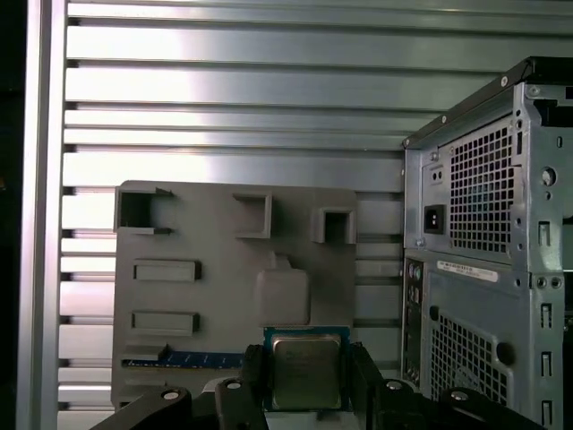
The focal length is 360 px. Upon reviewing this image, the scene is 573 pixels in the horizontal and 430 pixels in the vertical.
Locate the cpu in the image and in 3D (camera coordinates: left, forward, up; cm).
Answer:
(306,371), at (-0.8, 14.6, -6.3)

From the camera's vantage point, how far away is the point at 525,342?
16.4cm

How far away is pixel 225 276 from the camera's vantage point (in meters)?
0.321

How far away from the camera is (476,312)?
20.5 centimetres

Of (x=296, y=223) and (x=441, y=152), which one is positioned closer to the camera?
(x=441, y=152)

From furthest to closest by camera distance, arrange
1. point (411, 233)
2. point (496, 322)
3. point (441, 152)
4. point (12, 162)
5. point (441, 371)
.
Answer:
point (12, 162) > point (411, 233) > point (441, 152) > point (441, 371) > point (496, 322)

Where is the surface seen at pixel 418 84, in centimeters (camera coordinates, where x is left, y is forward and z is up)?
(-12.6, 33.7, 12.9)

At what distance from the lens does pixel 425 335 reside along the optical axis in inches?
10.66

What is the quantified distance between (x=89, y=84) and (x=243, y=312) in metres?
0.256

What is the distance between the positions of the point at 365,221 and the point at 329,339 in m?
0.201

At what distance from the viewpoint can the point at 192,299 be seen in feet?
1.050

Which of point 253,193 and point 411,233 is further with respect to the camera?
point 411,233

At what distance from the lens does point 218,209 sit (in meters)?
0.322

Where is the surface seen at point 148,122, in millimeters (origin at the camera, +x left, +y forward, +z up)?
(130, 330, 91)

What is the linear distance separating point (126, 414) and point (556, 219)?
190mm

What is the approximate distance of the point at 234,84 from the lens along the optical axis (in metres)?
0.332

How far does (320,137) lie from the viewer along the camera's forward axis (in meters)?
0.334

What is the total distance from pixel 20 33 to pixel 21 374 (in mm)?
342
